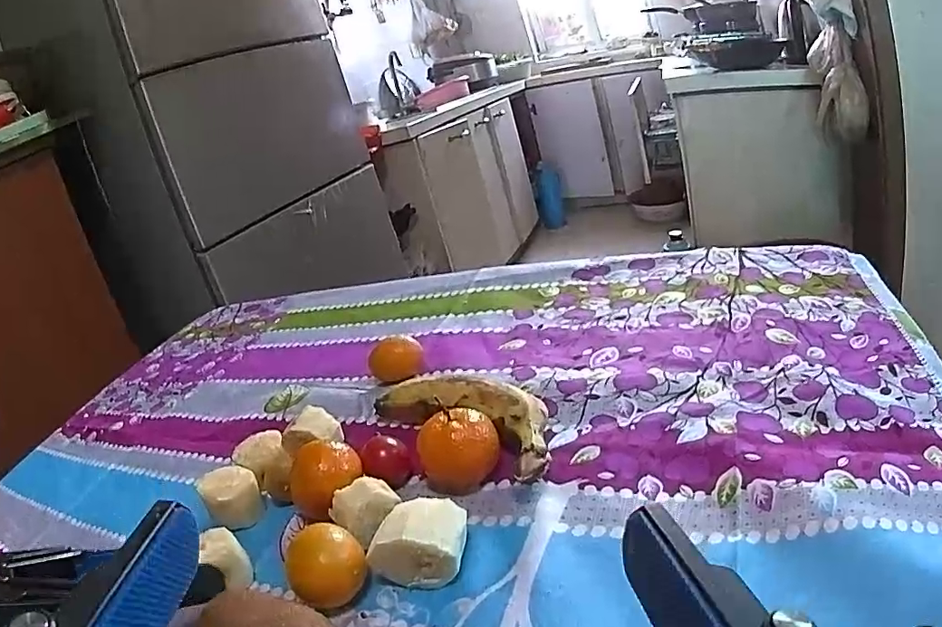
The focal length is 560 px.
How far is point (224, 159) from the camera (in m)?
0.956
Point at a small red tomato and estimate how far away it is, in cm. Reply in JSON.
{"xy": [382, 457], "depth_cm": 29.5}
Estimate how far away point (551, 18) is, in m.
2.824
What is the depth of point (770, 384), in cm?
27.0
